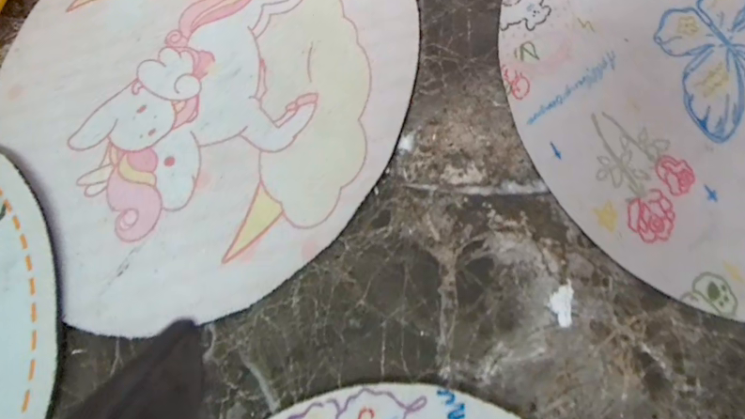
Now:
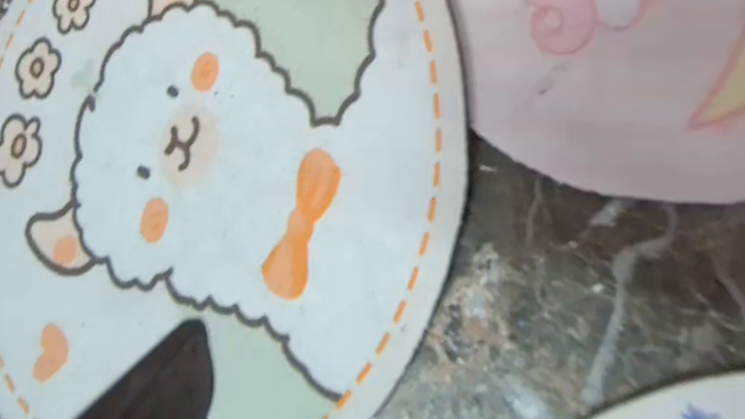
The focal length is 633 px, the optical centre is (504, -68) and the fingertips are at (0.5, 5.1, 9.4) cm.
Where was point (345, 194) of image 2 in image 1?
out of view
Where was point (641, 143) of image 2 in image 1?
[191, 285]
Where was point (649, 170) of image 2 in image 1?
[197, 303]
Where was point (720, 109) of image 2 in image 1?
[242, 243]
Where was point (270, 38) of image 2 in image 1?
out of view
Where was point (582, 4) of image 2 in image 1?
[153, 199]
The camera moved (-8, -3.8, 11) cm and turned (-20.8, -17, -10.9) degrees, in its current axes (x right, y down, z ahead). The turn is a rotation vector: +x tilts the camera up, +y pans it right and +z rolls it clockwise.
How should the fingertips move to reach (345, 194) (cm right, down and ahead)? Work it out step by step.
In image 1: out of view, so can't triangulate
Depth ≈ 17.2 cm
Right of the camera ≈ -4.3 cm
Down from the camera ≈ 6.6 cm
From the fingertips = (right, down, depth) - fingertips = (-4.3, 6.6, 17.2) - (0.5, 5.1, 9.4) = (-4.8, 1.5, 7.8) cm
If I closed now, would that point be between the fingertips? no
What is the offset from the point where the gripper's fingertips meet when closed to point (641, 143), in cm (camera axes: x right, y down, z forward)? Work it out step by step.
In image 1: (191, 285)
Lens distortion: small
Corrected for the turn = (191, 285) rotated by (20.8, 17, 10.9) degrees = (391, -29)
Shift in x = 391 - 641 = -250 px
Pixels from centre = 391 - 504 = -113 px
Depth = (focal length × move right - pixels from centre × move ahead) / shift = (633 × (-8) - (-113) × 11) / (-250) = (-5064 - (-1243)) / (-250) = -3821 / (-250) = 15.3 cm
Right of the camera ≈ 3.3 cm
Down from the camera ≈ 4.8 cm
From the fingertips = (right, down, depth) - fingertips = (3.3, 4.8, 15.3) - (0.5, 5.1, 9.4) = (2.8, -0.3, 5.9) cm
If I closed now, would that point be between the fingertips? no
